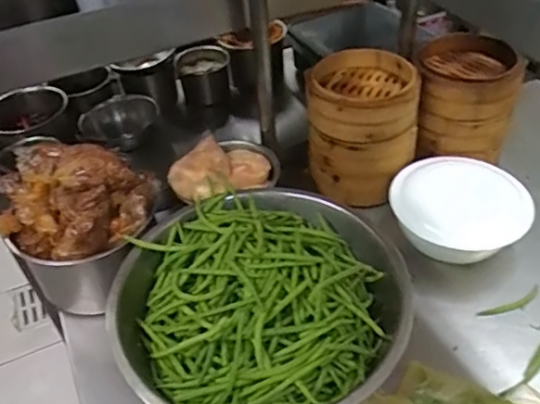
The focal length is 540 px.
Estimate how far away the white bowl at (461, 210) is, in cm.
78.3
